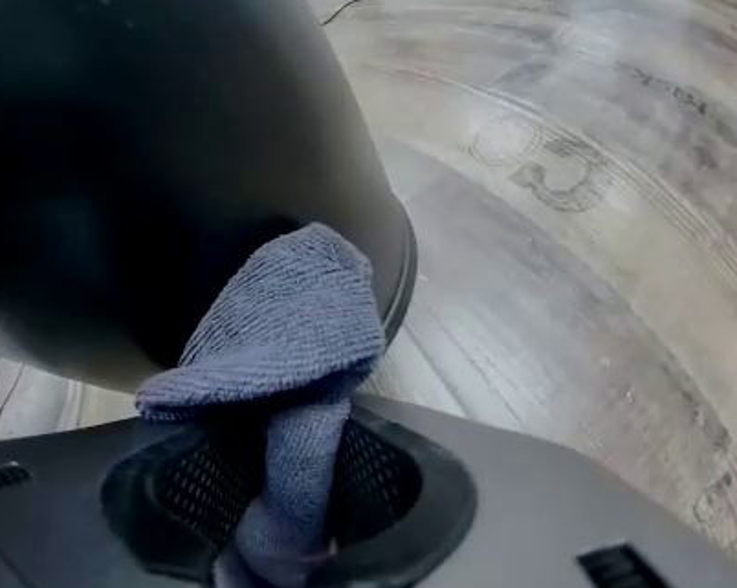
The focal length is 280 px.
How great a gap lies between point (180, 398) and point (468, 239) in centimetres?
17.4

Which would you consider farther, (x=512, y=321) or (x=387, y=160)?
(x=387, y=160)

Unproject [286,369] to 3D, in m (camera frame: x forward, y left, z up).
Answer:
(0.069, 0.020, -0.020)

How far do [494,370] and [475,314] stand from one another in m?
0.03

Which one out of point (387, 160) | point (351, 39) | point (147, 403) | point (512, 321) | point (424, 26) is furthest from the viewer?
point (351, 39)

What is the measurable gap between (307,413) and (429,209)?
0.16 meters

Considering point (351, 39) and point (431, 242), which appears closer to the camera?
point (431, 242)

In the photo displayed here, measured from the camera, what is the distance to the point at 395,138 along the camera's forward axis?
0.771 ft

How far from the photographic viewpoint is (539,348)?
14.3 cm

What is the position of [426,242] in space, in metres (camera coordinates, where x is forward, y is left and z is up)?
(0.187, -0.039, 0.033)

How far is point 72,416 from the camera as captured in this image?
217 millimetres

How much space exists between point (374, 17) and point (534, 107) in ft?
1.41

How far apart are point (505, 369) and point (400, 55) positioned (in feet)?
1.24

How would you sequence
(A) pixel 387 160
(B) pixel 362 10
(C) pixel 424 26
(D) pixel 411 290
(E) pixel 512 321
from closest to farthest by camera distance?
(E) pixel 512 321
(D) pixel 411 290
(A) pixel 387 160
(C) pixel 424 26
(B) pixel 362 10

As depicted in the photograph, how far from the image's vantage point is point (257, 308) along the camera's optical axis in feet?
0.23

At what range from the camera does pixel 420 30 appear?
0.31 metres

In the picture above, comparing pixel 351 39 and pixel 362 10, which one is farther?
pixel 362 10

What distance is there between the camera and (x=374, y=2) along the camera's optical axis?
433 mm

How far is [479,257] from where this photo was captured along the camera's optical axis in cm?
17.2

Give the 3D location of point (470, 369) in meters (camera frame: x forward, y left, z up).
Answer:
(0.150, -0.054, -0.040)

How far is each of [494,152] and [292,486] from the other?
23.6cm

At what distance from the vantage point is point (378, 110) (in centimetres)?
25.9

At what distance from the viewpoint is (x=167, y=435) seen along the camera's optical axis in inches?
2.34
